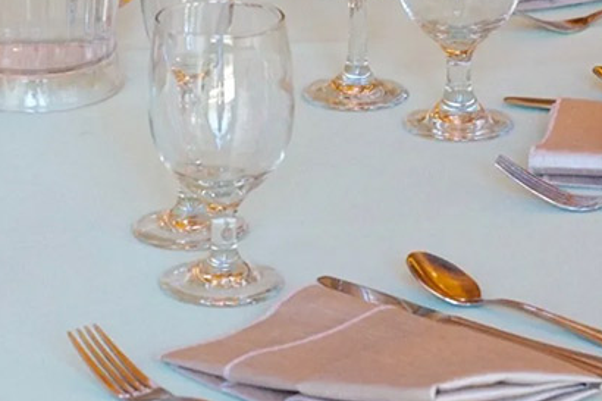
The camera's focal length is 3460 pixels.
What is the distance between the camera and the silver knife at (x=495, y=332)? Report lengths in feet.
=> 5.9 feet
